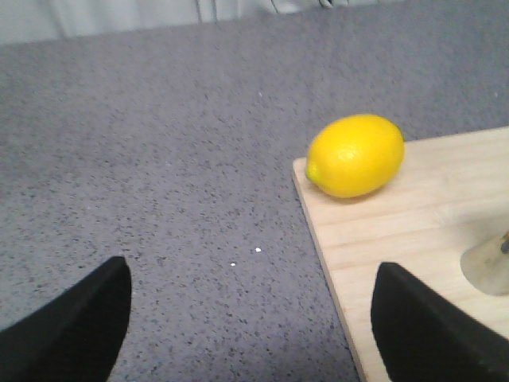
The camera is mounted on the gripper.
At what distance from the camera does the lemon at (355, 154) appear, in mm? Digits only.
297
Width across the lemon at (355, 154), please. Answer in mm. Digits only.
76
